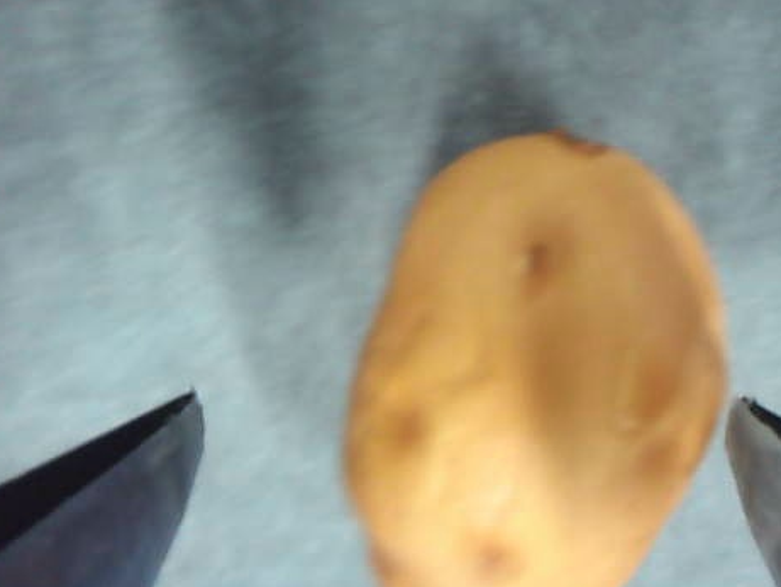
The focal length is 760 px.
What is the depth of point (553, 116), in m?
0.160
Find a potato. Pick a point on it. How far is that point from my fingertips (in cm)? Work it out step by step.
Where the fingertips would meet: pixel (478, 413), depth ≈ 13.4 cm
Potato: pixel (542, 380), depth ≈ 12.0 cm
Forward = object depth − fingertip depth = 12.0 − 13.4 = -1.4 cm
Right of the fingertips ≈ 1.0 cm
Down from the fingertips ≈ -0.8 cm
Distance = √(forward² + right² + down²) = √((-1.4)² + 1.0² + (-0.8)²) = 1.9 cm
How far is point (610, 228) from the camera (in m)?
0.123
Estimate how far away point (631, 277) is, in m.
0.121
